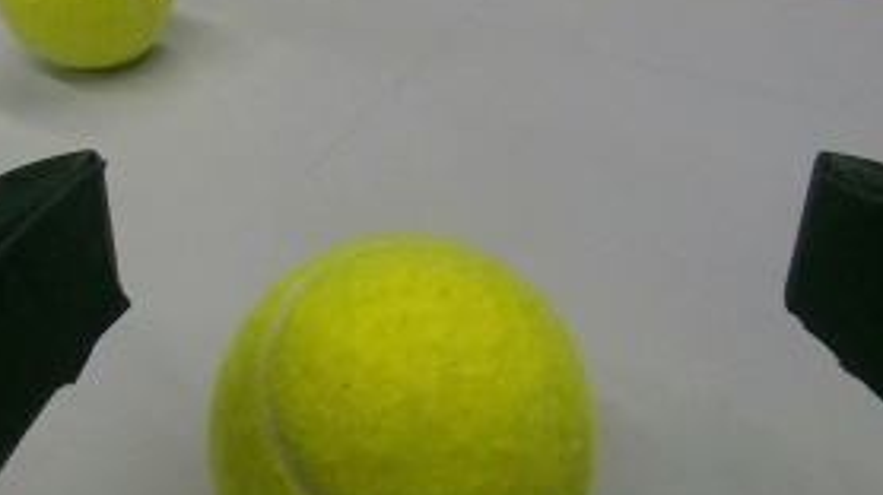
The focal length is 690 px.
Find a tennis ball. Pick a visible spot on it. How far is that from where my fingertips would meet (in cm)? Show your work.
Where the fingertips would meet: pixel (447, 195), depth ≈ 11.2 cm
Tennis ball: pixel (404, 423), depth ≈ 9.2 cm
Forward = object depth - fingertip depth = 9.2 - 11.2 = -2.0 cm
Right of the fingertips ≈ -0.7 cm
Down from the fingertips ≈ 2.9 cm
Straight-line distance = √(forward² + right² + down²) = √((-2.0)² + (-0.7)² + 2.9²) = 3.6 cm
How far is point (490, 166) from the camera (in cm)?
23.8
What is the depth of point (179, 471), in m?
0.149
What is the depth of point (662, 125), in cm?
26.2
